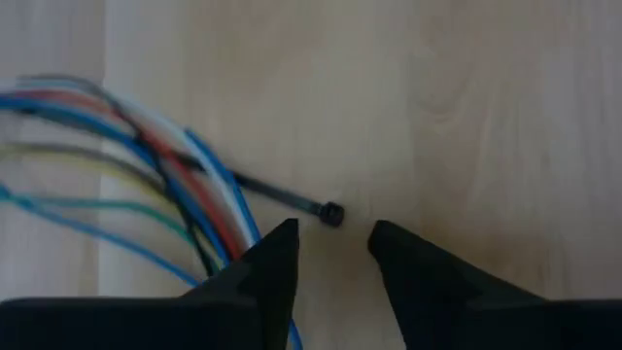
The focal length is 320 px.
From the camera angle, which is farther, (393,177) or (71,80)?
(71,80)

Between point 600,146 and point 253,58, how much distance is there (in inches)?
4.73

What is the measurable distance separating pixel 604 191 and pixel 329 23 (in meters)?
0.105

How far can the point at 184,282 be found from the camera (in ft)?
0.384

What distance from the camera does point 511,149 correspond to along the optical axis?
10.1cm

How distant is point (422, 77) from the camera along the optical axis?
4.27 inches

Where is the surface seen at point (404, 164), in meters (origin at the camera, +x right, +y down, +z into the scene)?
(0.031, -0.004, 0.107)

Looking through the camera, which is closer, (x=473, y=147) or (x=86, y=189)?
(x=473, y=147)

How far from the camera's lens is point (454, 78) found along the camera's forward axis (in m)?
0.106

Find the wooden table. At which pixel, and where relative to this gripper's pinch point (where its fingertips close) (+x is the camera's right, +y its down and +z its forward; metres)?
(466, 116), offset (0.041, -0.040, -0.005)

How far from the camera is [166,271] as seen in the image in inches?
4.68

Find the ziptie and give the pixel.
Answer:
[283,198]

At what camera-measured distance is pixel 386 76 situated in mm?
111

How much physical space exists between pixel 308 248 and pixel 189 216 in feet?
0.156

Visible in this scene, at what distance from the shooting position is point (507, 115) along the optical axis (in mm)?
102

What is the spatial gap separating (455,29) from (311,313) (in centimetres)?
11.0

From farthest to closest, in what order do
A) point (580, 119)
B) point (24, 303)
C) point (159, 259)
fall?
point (159, 259), point (580, 119), point (24, 303)

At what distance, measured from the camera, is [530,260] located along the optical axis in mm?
96

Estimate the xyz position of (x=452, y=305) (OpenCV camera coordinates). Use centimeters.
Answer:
(2.8, 2.6, 6.3)

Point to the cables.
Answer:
[151, 153]
